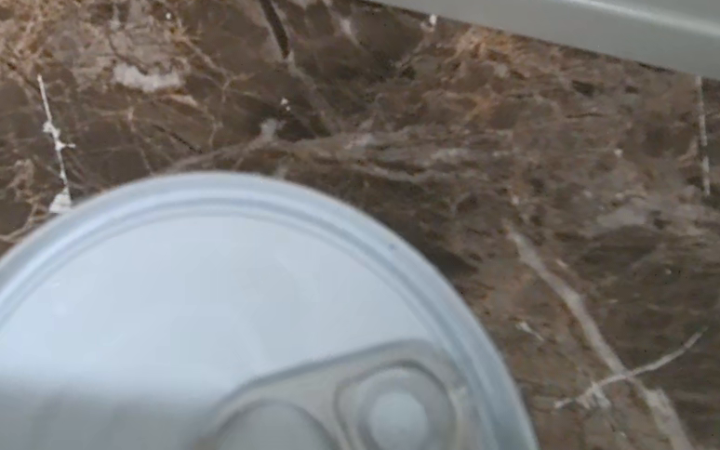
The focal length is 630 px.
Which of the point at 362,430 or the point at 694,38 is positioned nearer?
the point at 362,430

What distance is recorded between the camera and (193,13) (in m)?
0.136

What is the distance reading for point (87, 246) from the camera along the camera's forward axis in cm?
7.2

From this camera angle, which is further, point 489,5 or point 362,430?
point 489,5

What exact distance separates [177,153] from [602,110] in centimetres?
9.5

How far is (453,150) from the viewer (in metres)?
0.142

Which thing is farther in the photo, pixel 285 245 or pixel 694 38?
pixel 694 38

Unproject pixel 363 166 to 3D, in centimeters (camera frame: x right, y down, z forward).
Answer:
(0.0, -1.3, 13.9)

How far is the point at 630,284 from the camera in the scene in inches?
5.69

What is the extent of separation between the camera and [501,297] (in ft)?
0.463

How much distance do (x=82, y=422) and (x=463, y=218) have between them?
0.298 feet

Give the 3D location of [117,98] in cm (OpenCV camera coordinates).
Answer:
(-5.5, -2.7, 13.3)

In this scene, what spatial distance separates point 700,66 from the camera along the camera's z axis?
5.65 inches

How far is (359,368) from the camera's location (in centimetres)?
7.6

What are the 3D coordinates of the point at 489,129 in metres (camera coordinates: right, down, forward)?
(0.027, -0.021, 0.143)

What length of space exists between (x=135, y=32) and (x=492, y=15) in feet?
0.263

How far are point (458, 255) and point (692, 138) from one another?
2.25 inches

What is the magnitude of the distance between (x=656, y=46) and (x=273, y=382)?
0.357 feet

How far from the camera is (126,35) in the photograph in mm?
134

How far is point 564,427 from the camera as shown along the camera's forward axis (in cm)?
14.1
